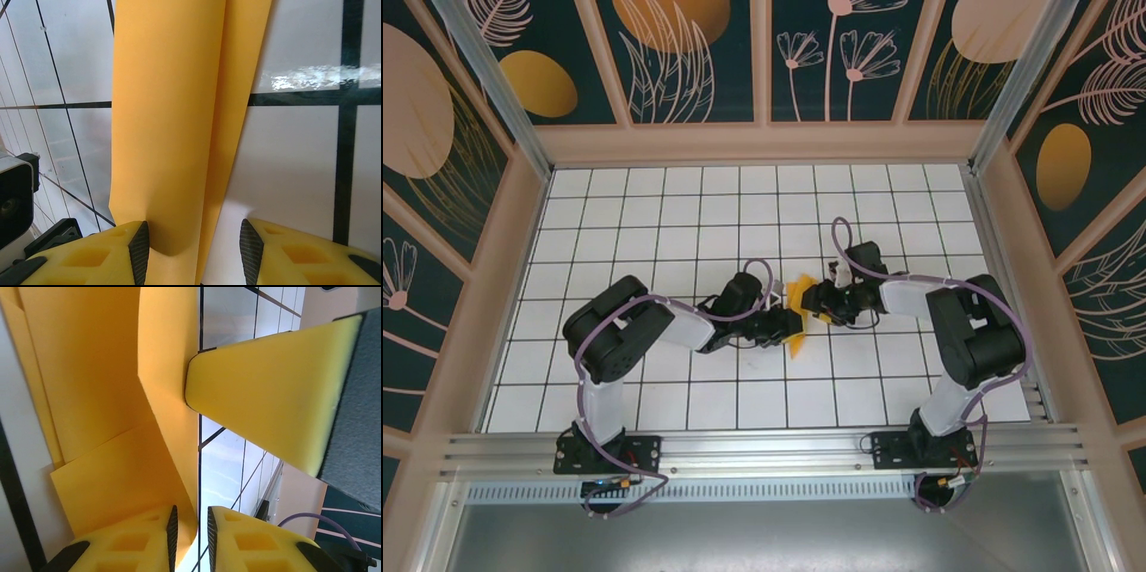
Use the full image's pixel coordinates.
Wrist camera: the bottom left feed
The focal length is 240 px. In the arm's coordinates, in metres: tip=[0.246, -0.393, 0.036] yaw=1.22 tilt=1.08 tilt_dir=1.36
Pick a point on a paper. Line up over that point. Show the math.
Paper: at (102, 376)
Spot straight below the gripper: (141, 497)
Offset right in the image ≈ -0.015 m
Offset up in the image ≈ 0.055 m
Image right, in the arm's axes = (cos(yaw), sin(yaw)) = (cos(1.22), sin(1.22)) = (0.344, 0.939)
Image up, in the arm's axes = (-sin(yaw), cos(yaw)) = (-0.939, 0.344)
Move = offset right · image right + offset up · image up = -0.015 · (0.344, 0.939) + 0.055 · (-0.939, 0.344) = (-0.057, 0.005) m
New position = tip + move = (0.246, -0.393) + (-0.057, 0.005) = (0.189, -0.388) m
Length of the move = √((-0.057)² + 0.005²) = 0.057 m
Lined up to begin with (within 0.02 m)? 0.057 ≥ 0.02, so no
